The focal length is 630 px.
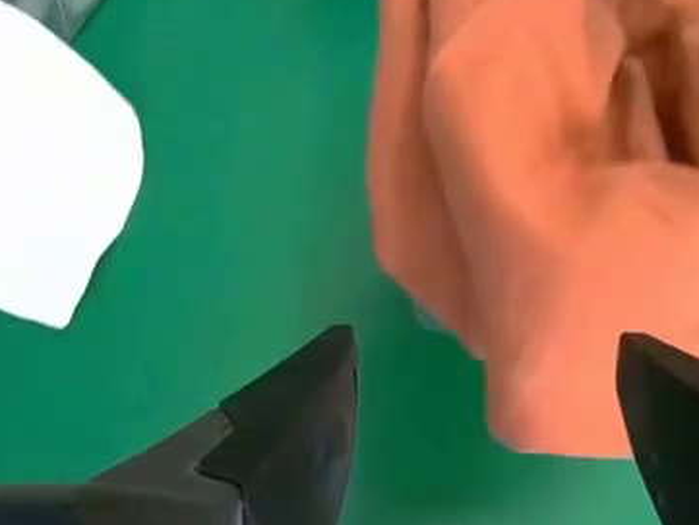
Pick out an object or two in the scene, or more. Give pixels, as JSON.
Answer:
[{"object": "rust orange towel", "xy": [678, 186]}]

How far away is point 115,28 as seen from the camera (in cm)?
43.9

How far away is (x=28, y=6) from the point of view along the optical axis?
1.225 feet

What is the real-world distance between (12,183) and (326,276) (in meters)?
0.17

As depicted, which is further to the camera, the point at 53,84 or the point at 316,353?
the point at 53,84

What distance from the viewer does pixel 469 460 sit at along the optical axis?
314mm

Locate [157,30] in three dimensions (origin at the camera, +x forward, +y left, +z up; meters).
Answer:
(0.443, 0.129, 0.159)

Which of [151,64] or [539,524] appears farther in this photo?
[151,64]

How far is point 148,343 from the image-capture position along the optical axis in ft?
1.10

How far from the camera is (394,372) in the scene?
33.5cm

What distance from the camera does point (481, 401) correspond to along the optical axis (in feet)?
1.08

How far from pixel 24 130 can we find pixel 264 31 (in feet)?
0.59

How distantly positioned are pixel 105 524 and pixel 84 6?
44.4 cm

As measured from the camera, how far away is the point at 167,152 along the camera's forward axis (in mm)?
396

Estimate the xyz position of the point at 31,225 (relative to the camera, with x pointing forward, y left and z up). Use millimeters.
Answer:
(355, 167, 20)

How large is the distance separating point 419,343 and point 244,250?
0.11 metres

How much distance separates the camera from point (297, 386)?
8.2 centimetres
